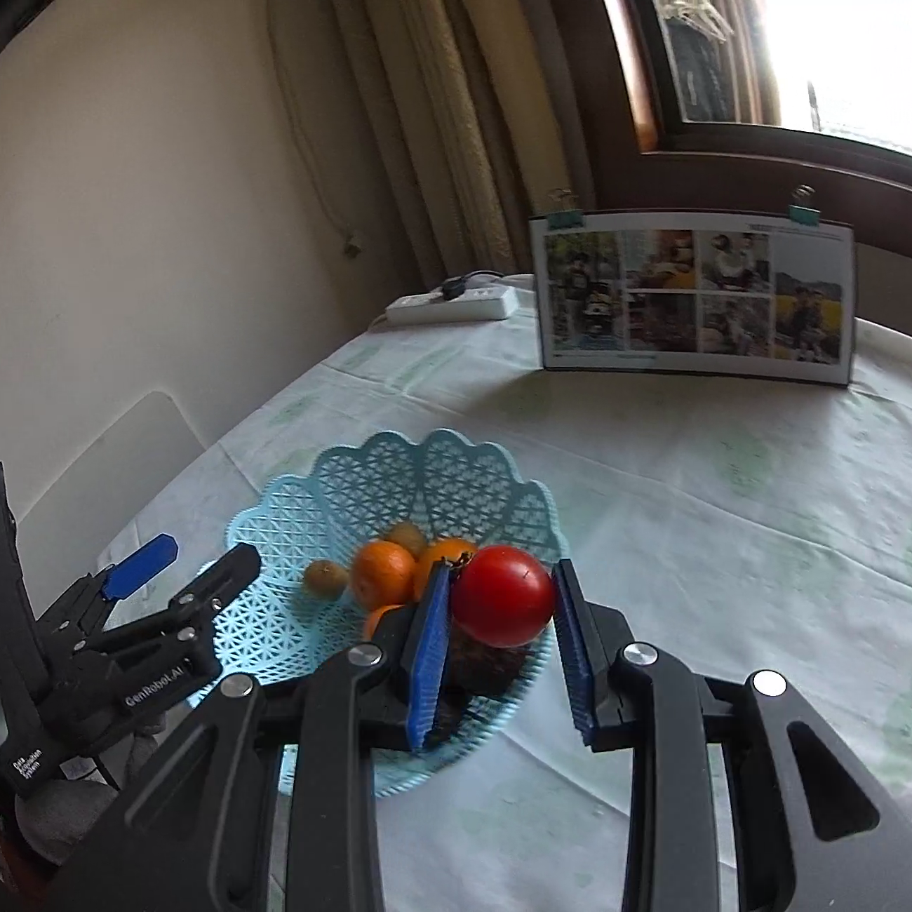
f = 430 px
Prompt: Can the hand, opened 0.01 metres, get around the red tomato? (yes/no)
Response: No

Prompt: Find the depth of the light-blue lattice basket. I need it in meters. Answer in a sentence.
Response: The photo places the light-blue lattice basket at a depth of 0.259 metres.

